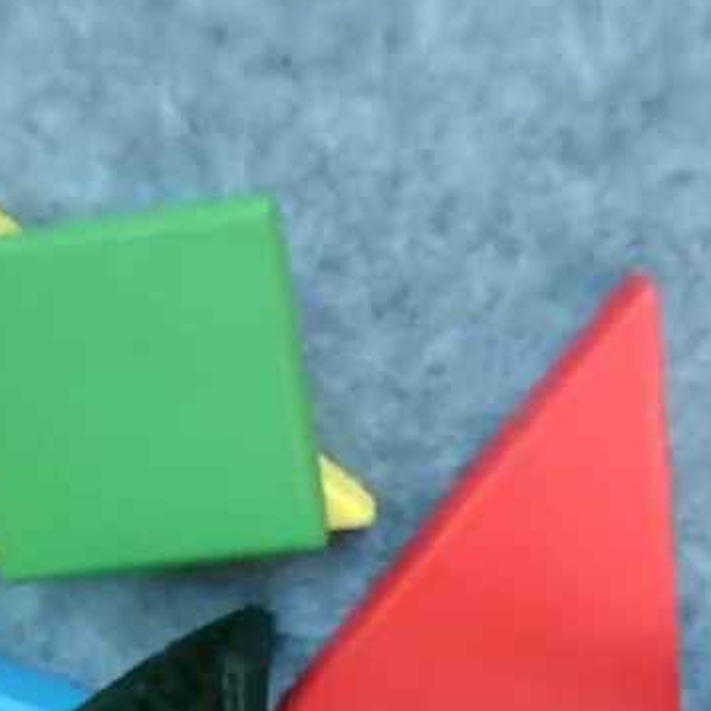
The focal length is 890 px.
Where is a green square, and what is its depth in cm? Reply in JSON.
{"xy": [122, 352], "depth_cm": 8.2}
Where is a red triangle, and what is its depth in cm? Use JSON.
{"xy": [497, 694], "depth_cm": 10.2}
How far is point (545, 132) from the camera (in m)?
0.09
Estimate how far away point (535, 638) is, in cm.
9.9
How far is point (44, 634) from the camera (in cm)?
11.2
